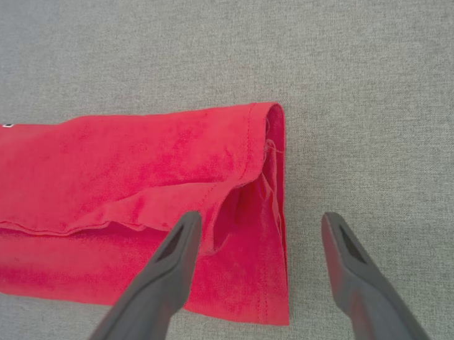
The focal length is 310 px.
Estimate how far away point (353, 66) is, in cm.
20.0
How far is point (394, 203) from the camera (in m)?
0.174
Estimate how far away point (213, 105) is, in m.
0.216
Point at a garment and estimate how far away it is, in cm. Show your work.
Position in the image: (30, 210)
Edge pixels: (74, 119), (74, 300)
Size in the image = 300 − 119 = 181 px
Actual size ≈ 12.7 cm
Distance from the camera = focal length × actual size / size in the image = 310 × 12.7 / 181 = 21.8 cm
